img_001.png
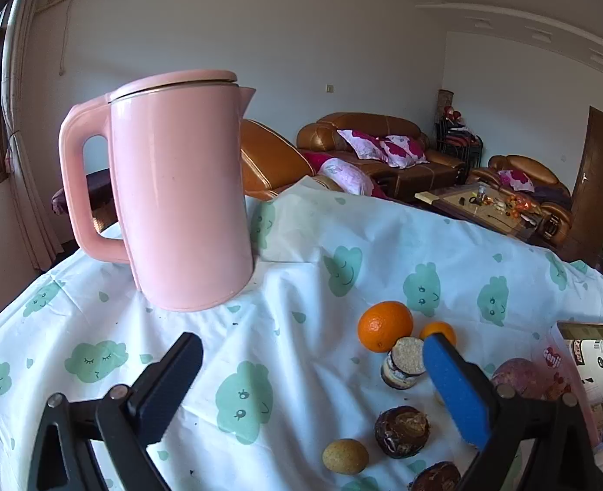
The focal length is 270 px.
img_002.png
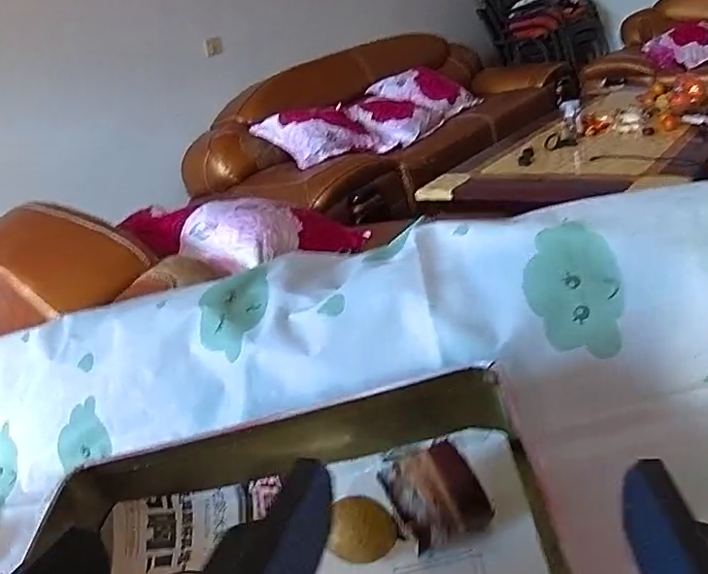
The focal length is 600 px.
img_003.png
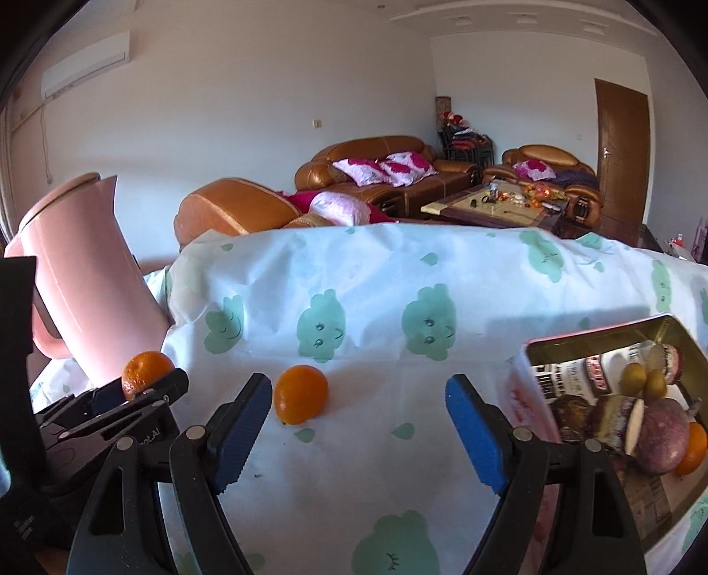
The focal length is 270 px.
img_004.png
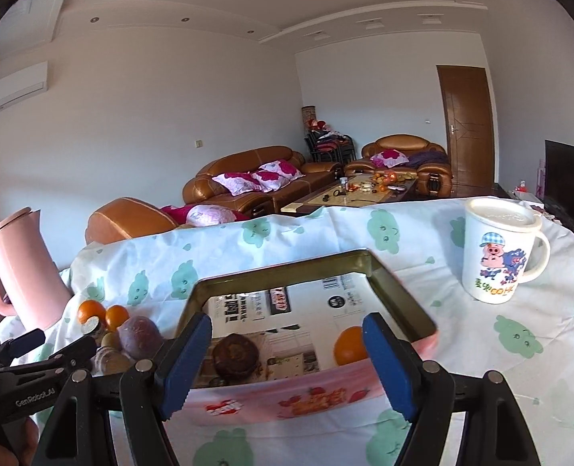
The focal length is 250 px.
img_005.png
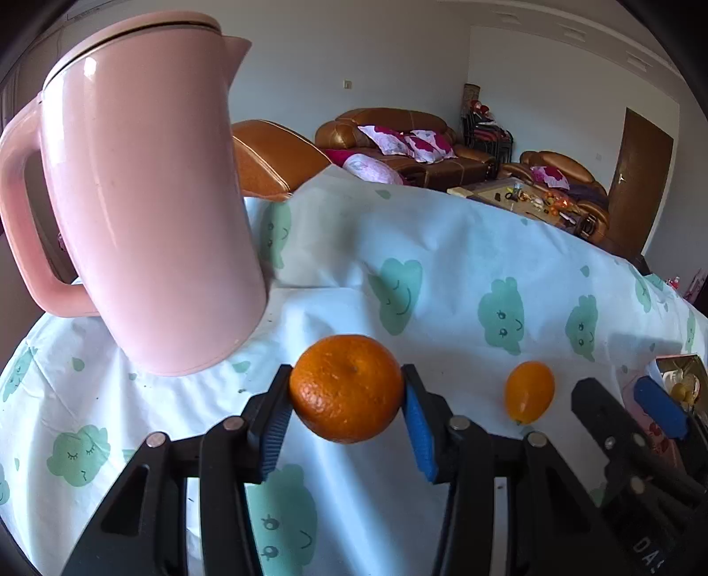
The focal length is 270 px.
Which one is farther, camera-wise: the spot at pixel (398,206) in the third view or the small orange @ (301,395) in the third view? The spot at pixel (398,206) in the third view, it's more distant.
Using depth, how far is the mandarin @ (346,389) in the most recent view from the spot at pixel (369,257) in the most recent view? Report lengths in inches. Roughly 5.1 inches in a straight line.
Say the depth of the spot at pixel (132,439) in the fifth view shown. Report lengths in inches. 4.4 inches or so.
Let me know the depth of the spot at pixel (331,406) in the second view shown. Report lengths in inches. 9.1 inches or so.
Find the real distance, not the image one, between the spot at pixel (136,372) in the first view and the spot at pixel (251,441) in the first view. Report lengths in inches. It comes to 4.5 inches.
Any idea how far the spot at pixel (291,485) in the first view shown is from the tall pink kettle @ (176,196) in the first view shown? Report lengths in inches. 8.7 inches or so.
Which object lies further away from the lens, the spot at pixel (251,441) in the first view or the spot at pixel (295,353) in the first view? The spot at pixel (295,353) in the first view is further.
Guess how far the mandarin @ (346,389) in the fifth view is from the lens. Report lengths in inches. Estimated at 3.6 inches.
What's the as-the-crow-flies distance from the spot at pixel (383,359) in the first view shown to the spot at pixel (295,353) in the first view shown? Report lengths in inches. approx 3.0 inches
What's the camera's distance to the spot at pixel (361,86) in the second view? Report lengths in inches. About 119.8 inches from the camera.
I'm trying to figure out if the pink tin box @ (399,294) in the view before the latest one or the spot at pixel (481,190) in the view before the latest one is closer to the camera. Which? The pink tin box @ (399,294) in the view before the latest one.
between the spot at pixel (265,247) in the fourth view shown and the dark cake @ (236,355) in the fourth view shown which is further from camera The spot at pixel (265,247) in the fourth view shown is the farther one.
